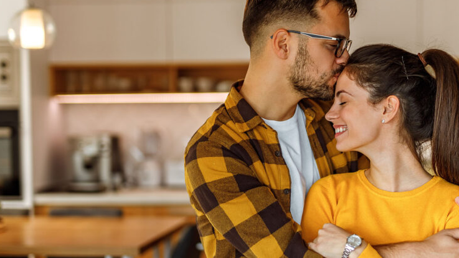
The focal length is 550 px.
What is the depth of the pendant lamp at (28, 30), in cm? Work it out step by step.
Edges: (7, 30), (55, 30)
Real span ≈ 24.5 cm
Span in pixels = 55 - 7 = 48 px
Distance = focal length · real span / span in pixels = 550 · 24.5 / 48 = 280.7 cm
